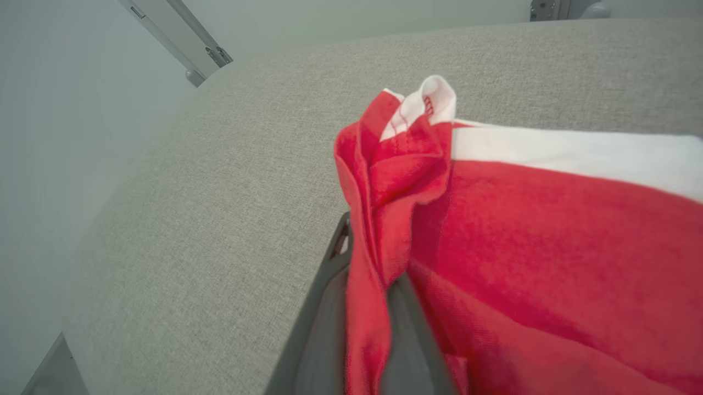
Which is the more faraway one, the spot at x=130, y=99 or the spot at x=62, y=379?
The spot at x=130, y=99
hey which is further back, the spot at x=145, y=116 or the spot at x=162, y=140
The spot at x=145, y=116
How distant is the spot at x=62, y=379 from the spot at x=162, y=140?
~13.1 in
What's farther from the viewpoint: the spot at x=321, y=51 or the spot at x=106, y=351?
The spot at x=321, y=51
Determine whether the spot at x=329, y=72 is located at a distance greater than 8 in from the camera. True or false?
True
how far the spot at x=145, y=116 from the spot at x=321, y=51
~31.9 in
